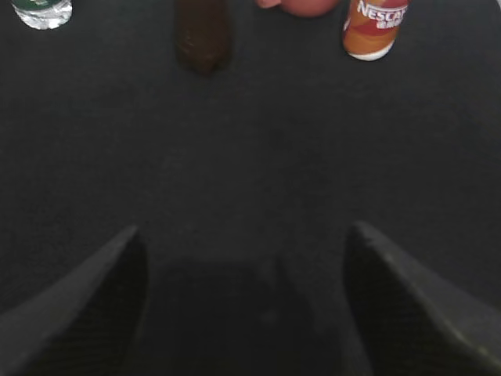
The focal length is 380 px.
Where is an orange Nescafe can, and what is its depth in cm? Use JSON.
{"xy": [373, 30], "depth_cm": 38.2}
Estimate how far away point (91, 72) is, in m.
0.385
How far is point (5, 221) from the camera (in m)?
0.304
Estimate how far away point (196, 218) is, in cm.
30.7
